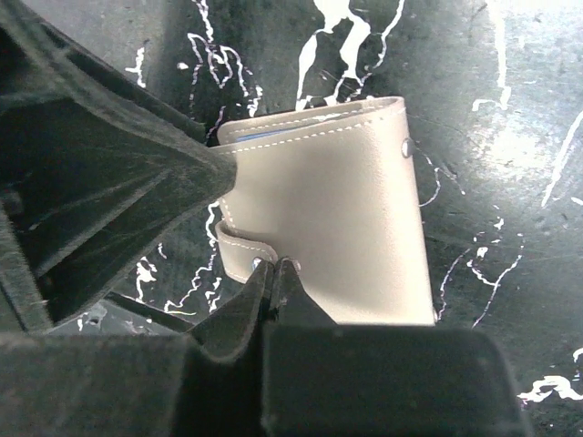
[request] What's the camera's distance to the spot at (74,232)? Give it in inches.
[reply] Depth: 3.8 inches.
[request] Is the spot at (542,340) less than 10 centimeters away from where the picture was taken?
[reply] no
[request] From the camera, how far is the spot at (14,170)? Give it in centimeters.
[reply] 8.4 centimeters or so.
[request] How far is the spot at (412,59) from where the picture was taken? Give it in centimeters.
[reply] Looks like 12.8 centimeters.
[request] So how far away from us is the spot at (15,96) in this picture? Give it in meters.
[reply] Around 0.068 meters.
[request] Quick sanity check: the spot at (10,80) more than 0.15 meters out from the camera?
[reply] no
